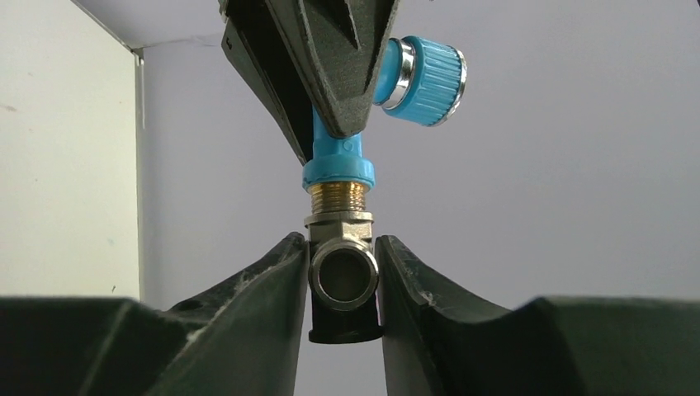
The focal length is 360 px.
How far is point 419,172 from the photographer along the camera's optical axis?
69.1 centimetres

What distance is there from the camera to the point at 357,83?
0.404 ft

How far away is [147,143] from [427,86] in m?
0.831

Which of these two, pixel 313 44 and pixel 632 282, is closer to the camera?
pixel 313 44

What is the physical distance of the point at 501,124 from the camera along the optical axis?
682mm

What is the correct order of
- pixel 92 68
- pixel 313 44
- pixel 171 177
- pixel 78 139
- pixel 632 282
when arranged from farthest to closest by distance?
1. pixel 171 177
2. pixel 92 68
3. pixel 78 139
4. pixel 632 282
5. pixel 313 44

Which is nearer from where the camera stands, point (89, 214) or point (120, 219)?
point (89, 214)

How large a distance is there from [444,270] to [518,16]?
544 mm

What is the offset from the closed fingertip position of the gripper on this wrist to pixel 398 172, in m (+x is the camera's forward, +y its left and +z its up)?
(0.551, -0.103, 0.066)

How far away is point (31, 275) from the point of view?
0.492m

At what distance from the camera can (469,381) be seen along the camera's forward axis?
0.047 m

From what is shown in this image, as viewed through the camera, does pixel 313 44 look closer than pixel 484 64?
Yes

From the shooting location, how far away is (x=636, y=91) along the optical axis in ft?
2.106

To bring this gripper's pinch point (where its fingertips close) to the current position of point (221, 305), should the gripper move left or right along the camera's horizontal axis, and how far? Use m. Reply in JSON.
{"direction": "left", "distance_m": 0.023}

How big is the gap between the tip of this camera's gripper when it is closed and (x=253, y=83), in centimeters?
7.8

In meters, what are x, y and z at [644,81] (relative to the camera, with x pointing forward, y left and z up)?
(0.643, -0.543, 0.211)

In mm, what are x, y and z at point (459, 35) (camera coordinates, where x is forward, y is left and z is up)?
(750, -238, 342)

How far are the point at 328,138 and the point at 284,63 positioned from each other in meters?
0.046

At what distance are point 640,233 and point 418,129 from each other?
41.7cm

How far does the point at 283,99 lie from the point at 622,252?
66.8cm

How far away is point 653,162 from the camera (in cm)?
60.8

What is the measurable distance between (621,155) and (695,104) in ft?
0.501

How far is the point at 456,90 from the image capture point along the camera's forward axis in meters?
0.149

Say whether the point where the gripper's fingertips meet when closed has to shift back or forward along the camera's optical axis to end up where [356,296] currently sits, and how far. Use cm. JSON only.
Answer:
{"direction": "back", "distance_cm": 4.1}

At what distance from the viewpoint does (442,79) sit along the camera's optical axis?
0.146 m

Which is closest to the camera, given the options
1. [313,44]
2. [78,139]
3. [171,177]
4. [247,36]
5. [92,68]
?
[313,44]

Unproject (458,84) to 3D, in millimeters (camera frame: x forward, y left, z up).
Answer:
(149, -47, 47)
